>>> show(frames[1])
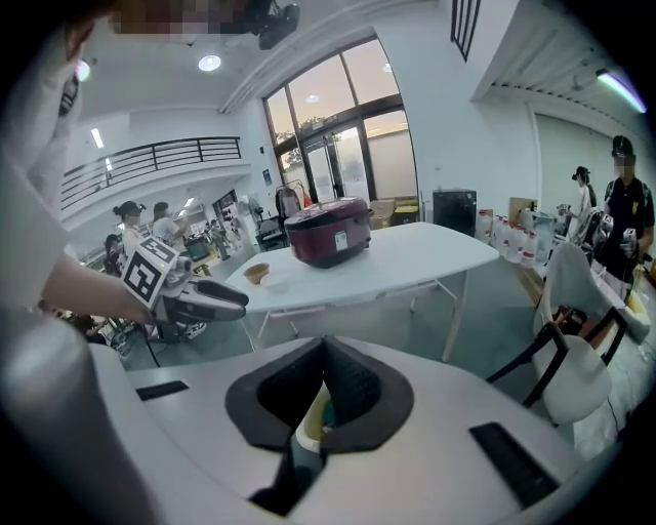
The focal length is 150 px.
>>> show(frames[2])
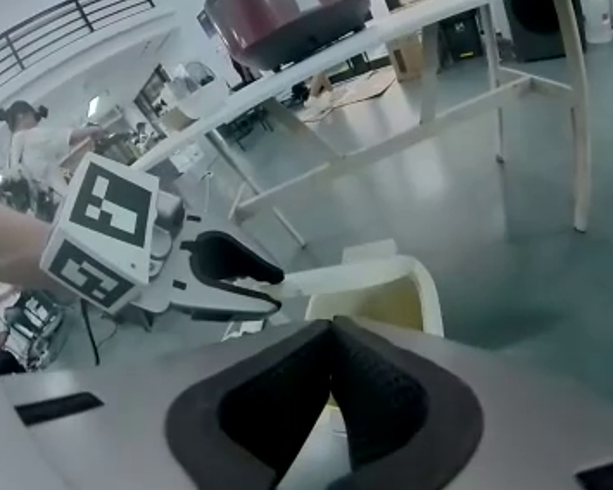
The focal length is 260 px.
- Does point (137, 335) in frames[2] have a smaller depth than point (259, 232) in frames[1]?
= Yes
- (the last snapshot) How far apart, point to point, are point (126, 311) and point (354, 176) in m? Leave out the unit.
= 1.42
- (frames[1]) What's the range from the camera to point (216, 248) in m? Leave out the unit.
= 4.39
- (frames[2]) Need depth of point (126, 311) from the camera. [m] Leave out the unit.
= 0.19
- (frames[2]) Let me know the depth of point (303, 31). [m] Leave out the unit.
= 0.37
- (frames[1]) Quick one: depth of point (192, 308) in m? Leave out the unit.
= 0.18
